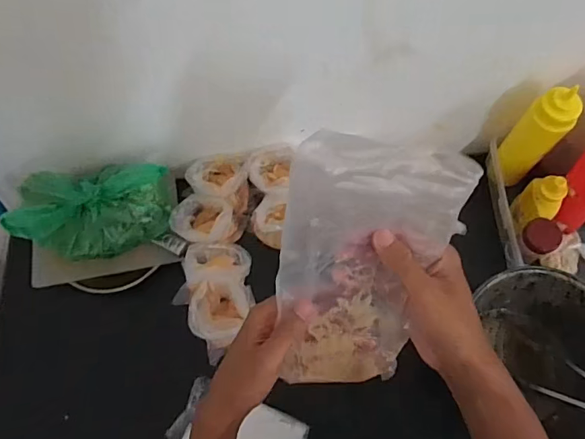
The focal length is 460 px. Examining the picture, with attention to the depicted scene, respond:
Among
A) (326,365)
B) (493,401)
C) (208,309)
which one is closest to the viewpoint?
(493,401)

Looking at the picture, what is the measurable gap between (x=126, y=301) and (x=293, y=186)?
1.830ft

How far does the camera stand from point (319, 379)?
17.11 inches

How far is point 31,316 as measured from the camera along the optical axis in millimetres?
752

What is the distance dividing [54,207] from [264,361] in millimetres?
483

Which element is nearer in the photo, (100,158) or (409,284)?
(409,284)

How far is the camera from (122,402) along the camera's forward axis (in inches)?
29.32

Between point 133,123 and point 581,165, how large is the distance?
669mm

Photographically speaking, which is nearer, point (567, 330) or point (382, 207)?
point (382, 207)

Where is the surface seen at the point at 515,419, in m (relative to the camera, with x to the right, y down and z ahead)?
(0.170, 0.151, 0.338)

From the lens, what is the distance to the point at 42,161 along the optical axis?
0.763 metres

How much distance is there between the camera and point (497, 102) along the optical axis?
2.366 feet

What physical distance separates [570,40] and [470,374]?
524mm

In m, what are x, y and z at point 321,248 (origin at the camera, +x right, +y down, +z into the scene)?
(0.023, 0.022, 0.357)

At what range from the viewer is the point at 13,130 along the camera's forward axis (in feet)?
2.325

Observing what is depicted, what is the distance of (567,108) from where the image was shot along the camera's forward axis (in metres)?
0.607

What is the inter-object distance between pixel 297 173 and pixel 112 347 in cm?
59.1

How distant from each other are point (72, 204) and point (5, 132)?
0.150m

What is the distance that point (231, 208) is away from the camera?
0.781m

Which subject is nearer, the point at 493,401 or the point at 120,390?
the point at 493,401

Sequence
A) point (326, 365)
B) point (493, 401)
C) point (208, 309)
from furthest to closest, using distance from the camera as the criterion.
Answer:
point (208, 309), point (326, 365), point (493, 401)

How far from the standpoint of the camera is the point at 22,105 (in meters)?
0.668

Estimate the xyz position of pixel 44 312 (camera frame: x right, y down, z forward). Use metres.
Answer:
(-0.396, 0.149, 0.753)
